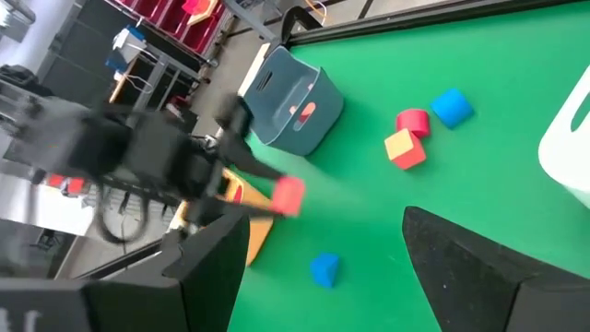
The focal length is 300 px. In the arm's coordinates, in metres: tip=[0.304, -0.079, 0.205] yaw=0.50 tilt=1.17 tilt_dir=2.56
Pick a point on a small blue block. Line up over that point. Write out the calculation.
Small blue block: pixel (452, 107)
Spot straight below the gripper: (514, 294)
Gap right in the picture ≈ 0.012 m (measured parallel to the ground, though from here the point appears left of the landing spot)
Gap up in the picture ≈ 0.179 m
Picture right, in the arm's axes = (cos(yaw), sin(yaw)) = (cos(0.50), sin(0.50)) = (0.878, 0.479)
Picture up, in the arm's axes = (-sin(yaw), cos(yaw)) = (-0.479, 0.878)
Move = gap right × picture right + gap up × picture up = 0.012 × (0.878, 0.479) + 0.179 × (-0.479, 0.878) = (-0.075, 0.163) m
Goal = tip + move = (0.304, -0.079) + (-0.075, 0.163) = (0.229, 0.084) m
Length of the move = √((-0.075)² + 0.163²) = 0.179 m
Lined up before moving (within 0.02 m)? 0.179 ≥ 0.02, so no
